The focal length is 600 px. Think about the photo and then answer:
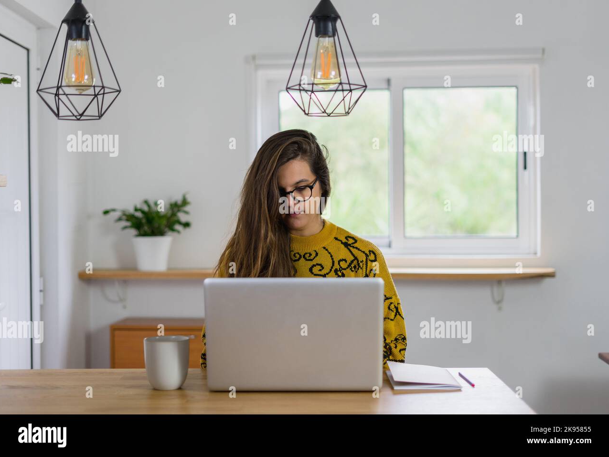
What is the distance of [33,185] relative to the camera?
9.00 ft

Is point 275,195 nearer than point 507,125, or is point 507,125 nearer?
point 275,195

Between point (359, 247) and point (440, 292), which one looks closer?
point (359, 247)

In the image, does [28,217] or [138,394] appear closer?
[138,394]

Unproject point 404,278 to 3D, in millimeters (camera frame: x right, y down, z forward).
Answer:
(486, 242, 2894)

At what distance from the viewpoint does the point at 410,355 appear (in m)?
3.01

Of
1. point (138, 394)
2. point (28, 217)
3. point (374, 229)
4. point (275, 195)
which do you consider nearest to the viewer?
point (138, 394)

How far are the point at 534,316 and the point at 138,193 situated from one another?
83.7 inches

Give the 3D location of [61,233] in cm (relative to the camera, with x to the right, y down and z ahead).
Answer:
(-116, 2, 286)

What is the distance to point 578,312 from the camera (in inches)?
117

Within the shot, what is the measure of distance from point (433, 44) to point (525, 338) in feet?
5.08

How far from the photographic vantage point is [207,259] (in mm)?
3137

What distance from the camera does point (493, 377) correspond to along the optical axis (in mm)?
1433

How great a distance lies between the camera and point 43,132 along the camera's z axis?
2.79 meters

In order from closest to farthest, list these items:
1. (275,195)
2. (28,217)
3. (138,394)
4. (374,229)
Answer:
(138,394), (275,195), (28,217), (374,229)

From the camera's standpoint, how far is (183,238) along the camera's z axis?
10.3 feet

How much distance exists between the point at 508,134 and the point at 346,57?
3.06 ft

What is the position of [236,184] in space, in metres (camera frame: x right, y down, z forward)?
(-0.35, -0.23, 3.10)

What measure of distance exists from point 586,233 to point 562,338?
1.76 ft

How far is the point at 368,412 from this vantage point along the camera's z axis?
116 centimetres

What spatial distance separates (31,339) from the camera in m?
2.74

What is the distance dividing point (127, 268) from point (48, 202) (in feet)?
1.83

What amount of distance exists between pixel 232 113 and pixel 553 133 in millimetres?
1622
